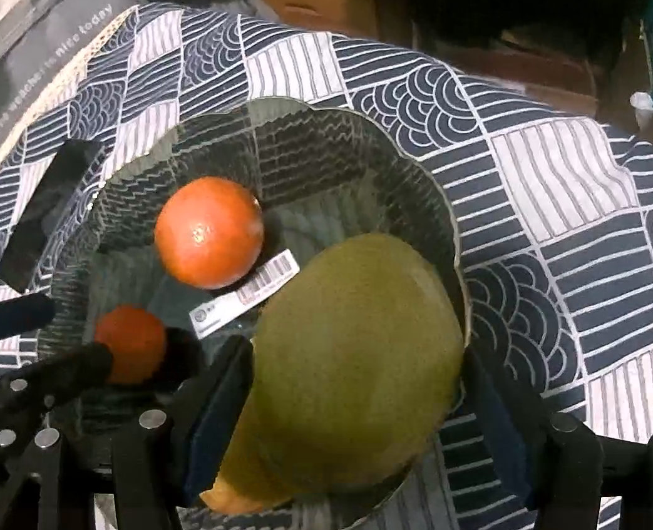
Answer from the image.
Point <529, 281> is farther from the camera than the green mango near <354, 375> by 86 mm.
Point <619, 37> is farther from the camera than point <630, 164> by 197 mm.
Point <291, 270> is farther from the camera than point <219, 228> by 32 mm.
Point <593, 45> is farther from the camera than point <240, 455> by 312 mm.
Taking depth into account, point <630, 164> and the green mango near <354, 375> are 209 mm apart.
